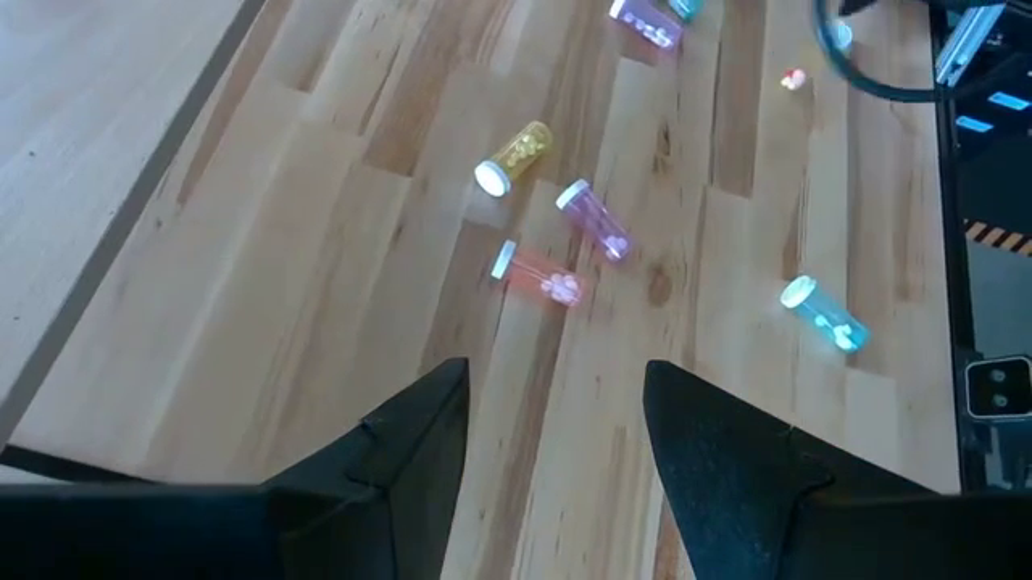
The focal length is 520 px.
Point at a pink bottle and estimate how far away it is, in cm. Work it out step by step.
Position in the image: (528, 271)
Edges: (499, 257), (581, 298)
Size in pixels = sqrt((581 - 499)^2 + (298 - 257)^2) = 92 px
Real size: about 6.4 cm
Distance from the camera = focal length * real size / size in pixels = 520 * 6.4 / 92 = 36.2 cm
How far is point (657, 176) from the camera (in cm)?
41.6
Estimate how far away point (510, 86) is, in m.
0.417
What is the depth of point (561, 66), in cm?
43.2
